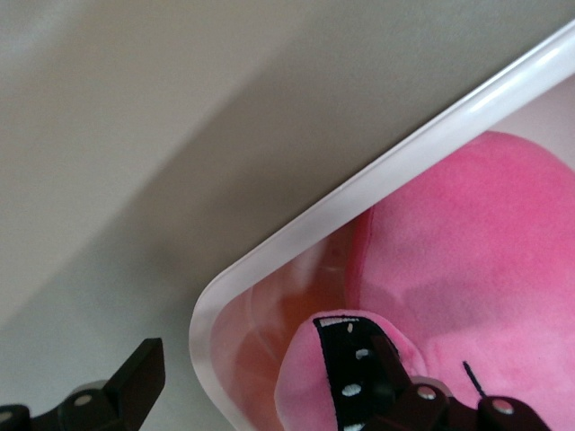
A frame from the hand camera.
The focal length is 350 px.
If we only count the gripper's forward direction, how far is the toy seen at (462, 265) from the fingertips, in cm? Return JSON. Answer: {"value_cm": 2.1}
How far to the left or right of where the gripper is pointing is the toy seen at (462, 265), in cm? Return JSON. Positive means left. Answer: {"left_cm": -10.2}
